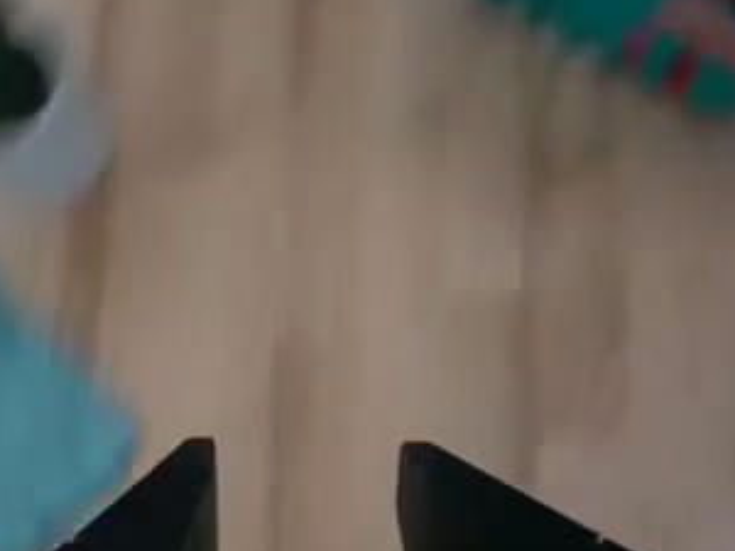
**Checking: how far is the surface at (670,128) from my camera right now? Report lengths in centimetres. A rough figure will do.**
48 cm

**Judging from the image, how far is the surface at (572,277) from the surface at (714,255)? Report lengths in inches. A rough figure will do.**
3 in

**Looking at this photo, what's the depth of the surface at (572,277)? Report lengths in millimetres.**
455 mm

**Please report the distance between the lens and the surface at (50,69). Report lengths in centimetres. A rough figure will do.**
45 cm

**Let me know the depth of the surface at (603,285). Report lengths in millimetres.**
453 mm

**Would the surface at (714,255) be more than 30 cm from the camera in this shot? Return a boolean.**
true

